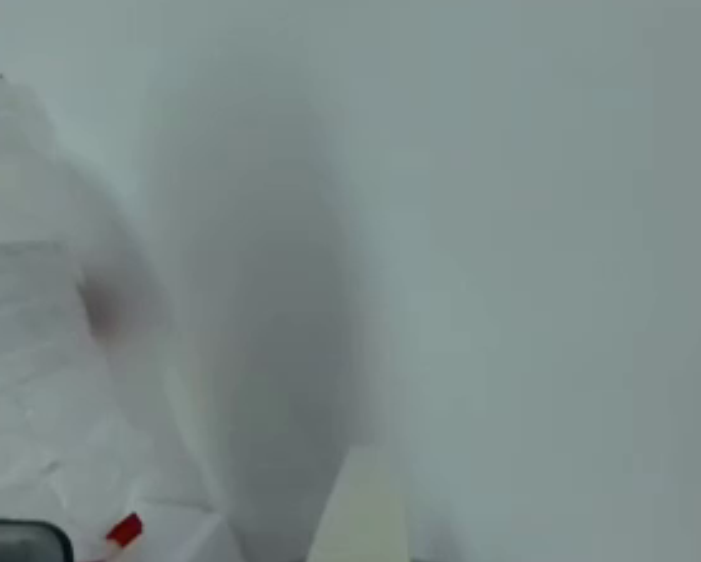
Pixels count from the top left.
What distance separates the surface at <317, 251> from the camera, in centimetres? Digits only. 31.1
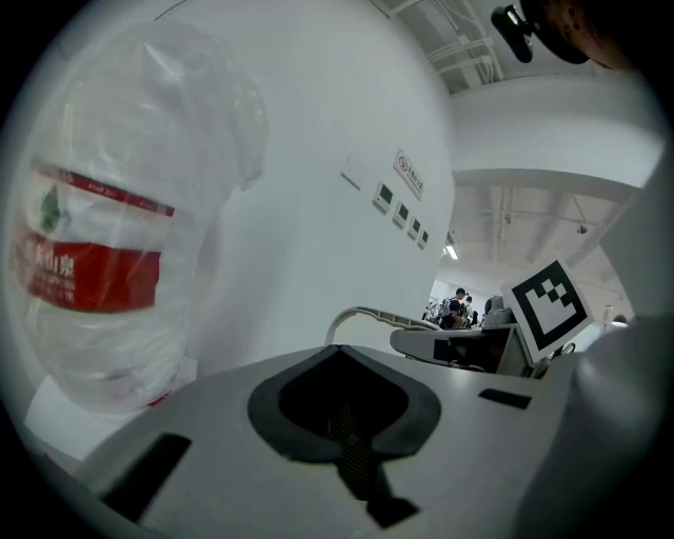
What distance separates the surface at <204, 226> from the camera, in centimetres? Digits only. 15.4
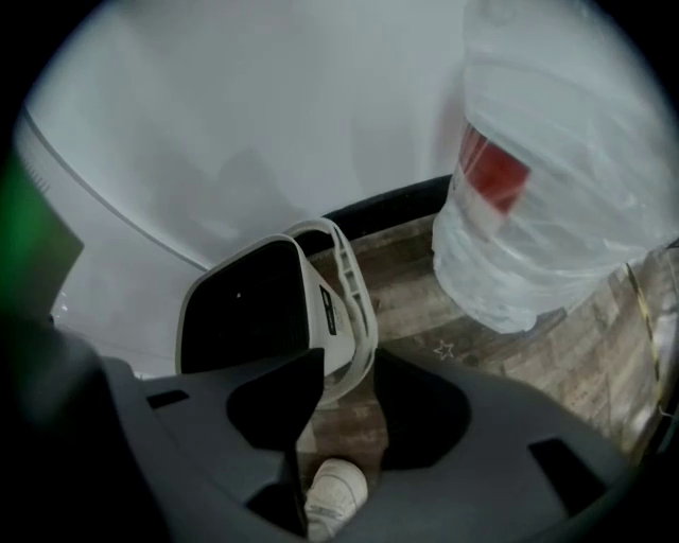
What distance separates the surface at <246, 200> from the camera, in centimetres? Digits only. 24.0
